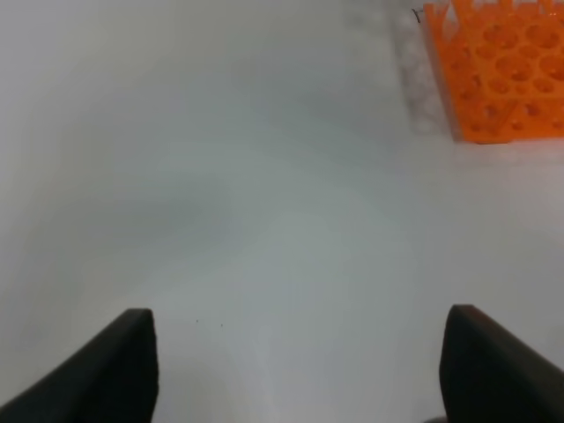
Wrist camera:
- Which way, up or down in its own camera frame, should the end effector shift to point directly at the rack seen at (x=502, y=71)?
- up
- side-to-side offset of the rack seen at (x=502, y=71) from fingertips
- right: 16.5 centimeters
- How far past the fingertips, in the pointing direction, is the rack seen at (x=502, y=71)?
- ~32.3 centimeters
